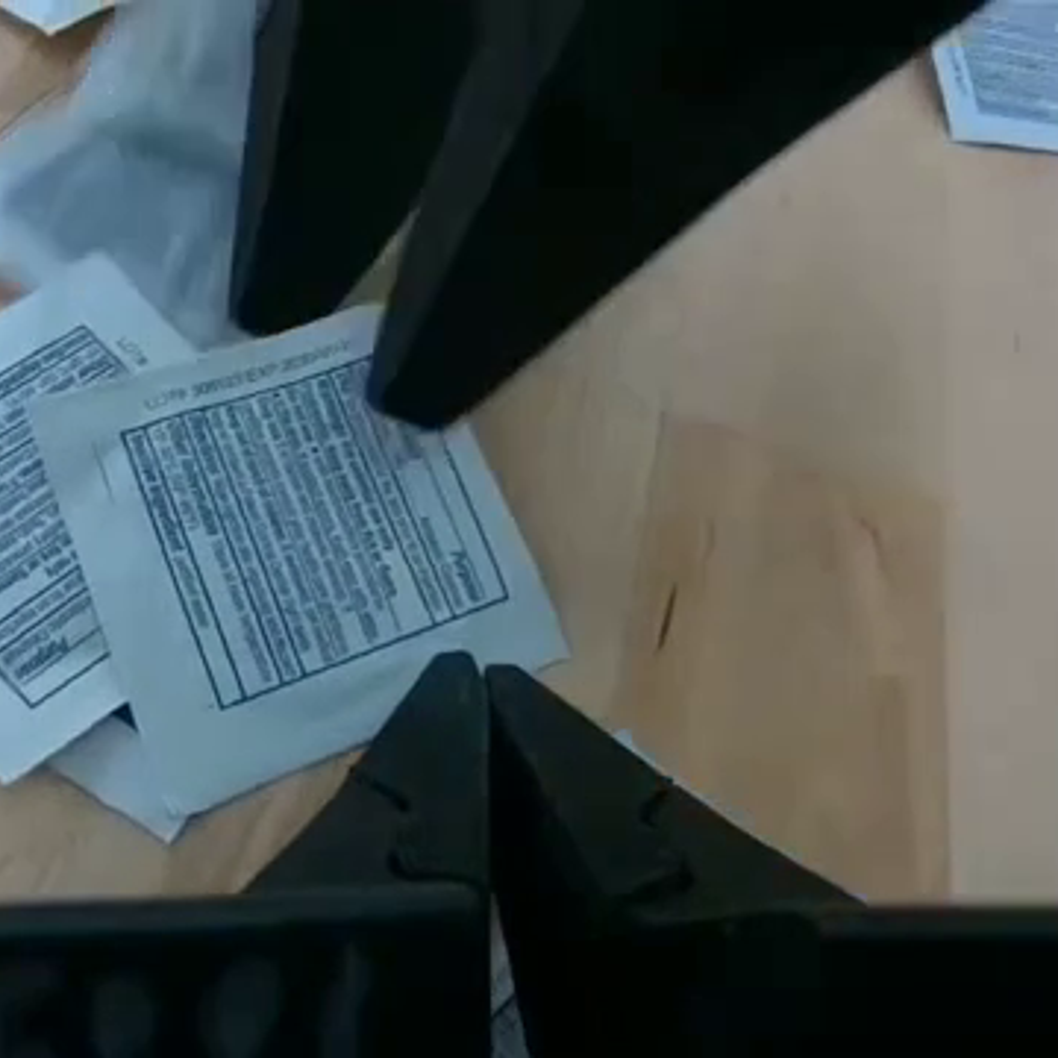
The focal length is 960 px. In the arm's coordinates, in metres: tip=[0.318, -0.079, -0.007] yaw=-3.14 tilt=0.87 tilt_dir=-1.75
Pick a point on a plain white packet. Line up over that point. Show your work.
Plain white packet: pixel (107, 177)
Where the gripper would land: (493, 701)
Offset right in the picture ≈ -0.052 m
Offset up in the picture ≈ 0.064 m
Picture right, in the arm's axes = (cos(yaw), sin(yaw)) = (cos(-3.14), sin(-3.14)) = (-1.000, -0.002)
Picture up, in the arm's axes = (-sin(yaw), cos(yaw)) = (0.002, -1.000)
Move = offset right * picture right + offset up * picture up = -0.052 * (-1.000, -0.002) + 0.064 * (0.002, -1.000) = (0.052, -0.064) m
New position = tip + move = (0.318, -0.079) + (0.052, -0.064) = (0.370, -0.143) m
Length of the move = sqrt(0.052^2 + (-0.064)^2) = 0.082 m
Lined up before the move (within 0.02 m)? 0.082 >= 0.02, so no
